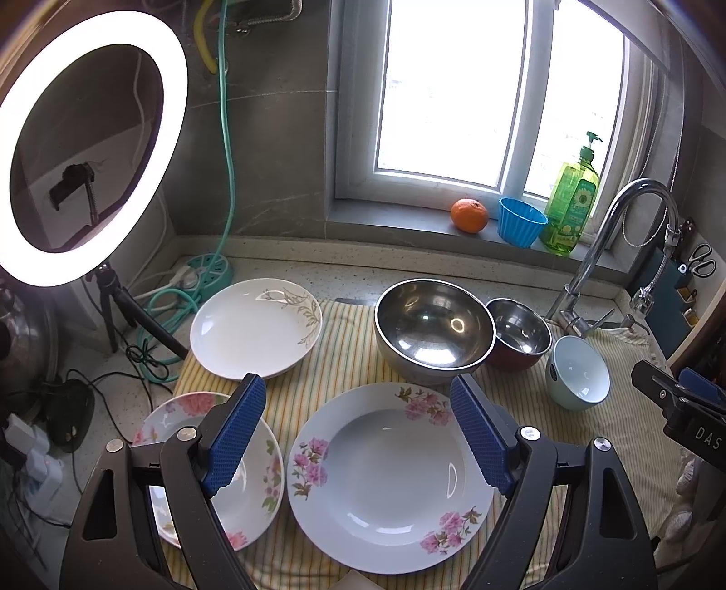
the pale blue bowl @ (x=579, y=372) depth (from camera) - 296 millimeters.
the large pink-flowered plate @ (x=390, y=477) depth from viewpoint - 236 millimeters.
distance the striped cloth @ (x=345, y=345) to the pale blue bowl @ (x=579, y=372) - 340 millimeters.
